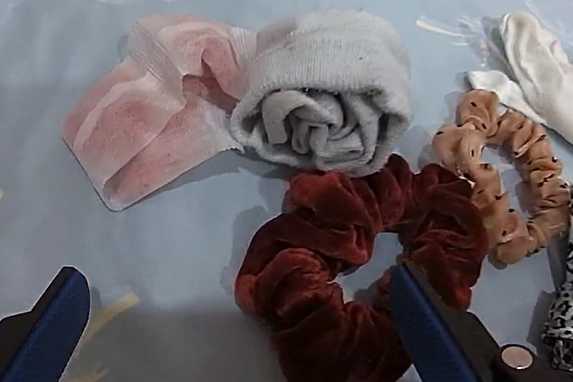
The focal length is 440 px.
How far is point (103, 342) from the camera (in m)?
0.126
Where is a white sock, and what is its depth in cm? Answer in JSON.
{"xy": [564, 93], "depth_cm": 17.0}
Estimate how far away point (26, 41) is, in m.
0.182
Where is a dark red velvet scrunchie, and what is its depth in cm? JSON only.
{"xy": [355, 276], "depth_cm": 14.2}
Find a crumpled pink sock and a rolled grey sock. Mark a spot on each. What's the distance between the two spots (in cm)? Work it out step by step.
Crumpled pink sock: pixel (151, 110), depth ≈ 14.4 cm
Rolled grey sock: pixel (327, 101), depth ≈ 12.4 cm
Offset across the image ≈ 5.4 cm
Depth offset = 14.4 − 12.4 = 2.0 cm
Straight-line distance = √(offset across the image² + depth offset²) = √(5.4² + 2.0²) = 5.8 cm
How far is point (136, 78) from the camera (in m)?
0.149
